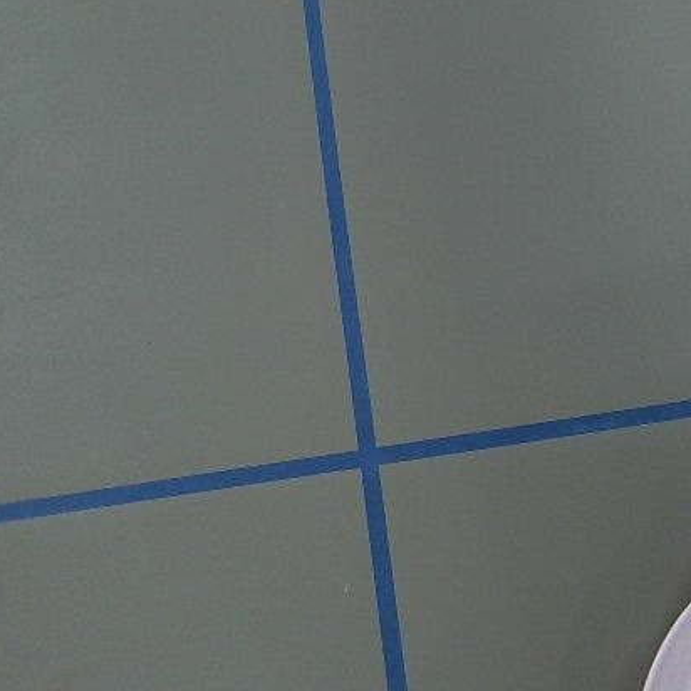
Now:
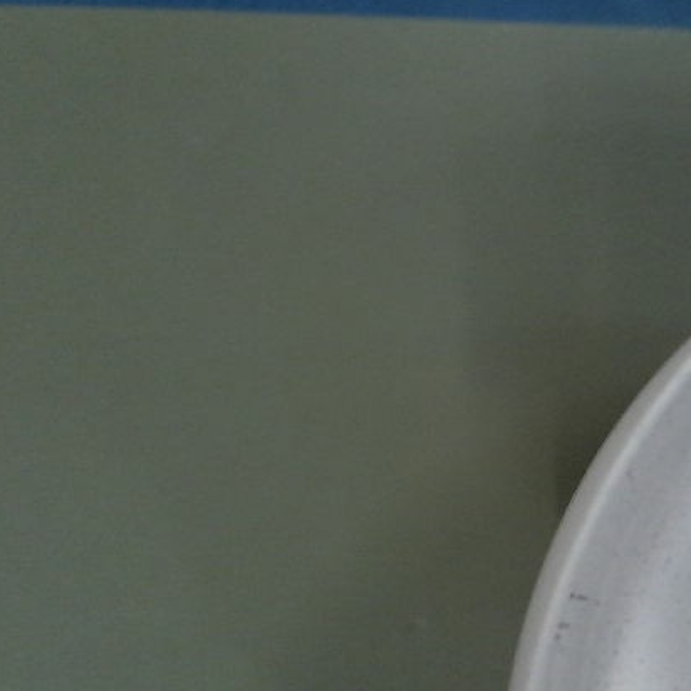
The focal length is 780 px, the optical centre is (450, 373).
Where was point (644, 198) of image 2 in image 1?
out of view
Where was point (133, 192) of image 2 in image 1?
[629, 503]
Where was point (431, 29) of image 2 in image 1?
out of view
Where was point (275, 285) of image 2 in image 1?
[689, 535]
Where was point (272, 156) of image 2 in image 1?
[680, 482]
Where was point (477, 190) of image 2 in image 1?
out of view
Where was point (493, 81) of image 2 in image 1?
out of view
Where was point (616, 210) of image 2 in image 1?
out of view
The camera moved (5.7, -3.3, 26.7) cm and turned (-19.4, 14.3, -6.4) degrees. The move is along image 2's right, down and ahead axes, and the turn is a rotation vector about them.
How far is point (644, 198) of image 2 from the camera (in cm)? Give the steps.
Same point in image 1: out of view, so can't triangulate
Depth: about 19.9 cm
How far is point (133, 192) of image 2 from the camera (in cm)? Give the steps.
Same point in image 1: (629, 503)
Lens distortion: small
Without the rotation = (629, 503) rotated by (19.4, -14.3, 6.4) degrees = (429, 243)
Shift in x = 429 - 133 = 296 px
Pixels from centre = 429 - 450 = -21 px
Depth = (focal length * move right - pixels from centre * move ahead) / shift = (780 * 5.7 - (-21) * 26.7) / 296 = (4446 - (-560.7)) / 296 = 5006.7 / 296 = 16.9 cm
